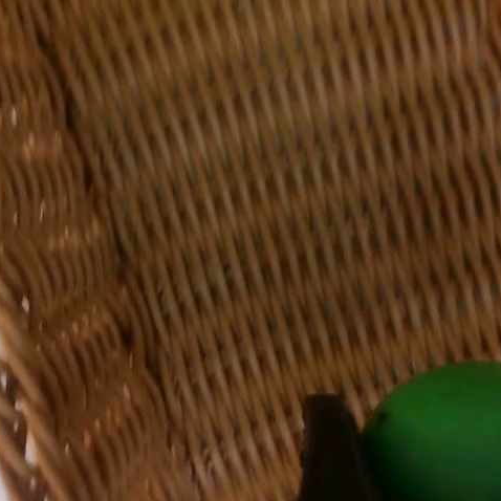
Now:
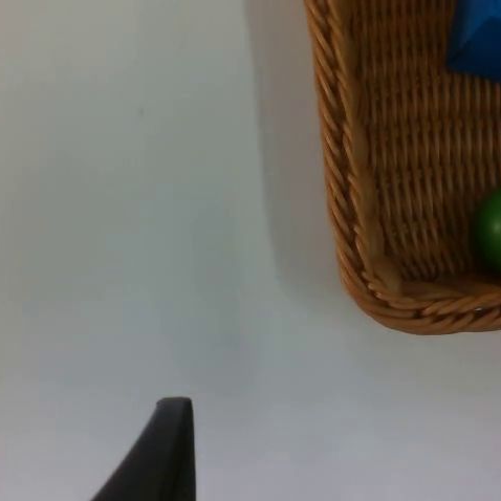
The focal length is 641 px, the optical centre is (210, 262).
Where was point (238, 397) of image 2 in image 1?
out of view
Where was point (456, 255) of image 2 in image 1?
out of view
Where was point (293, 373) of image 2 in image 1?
out of view
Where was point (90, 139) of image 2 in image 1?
out of view
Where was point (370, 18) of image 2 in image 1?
[120, 169]
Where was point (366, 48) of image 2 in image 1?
[122, 228]
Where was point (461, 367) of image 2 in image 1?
out of view
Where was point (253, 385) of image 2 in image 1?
out of view
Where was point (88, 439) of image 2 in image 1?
out of view
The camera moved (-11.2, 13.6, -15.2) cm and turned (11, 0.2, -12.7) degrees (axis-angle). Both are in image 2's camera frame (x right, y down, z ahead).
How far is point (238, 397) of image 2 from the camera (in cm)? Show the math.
Same point in image 1: out of view, so can't triangulate
Estimated depth ≈ 32.0 cm
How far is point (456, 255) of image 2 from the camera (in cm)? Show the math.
Same point in image 1: out of view, so can't triangulate
Estimated depth ≈ 32.4 cm
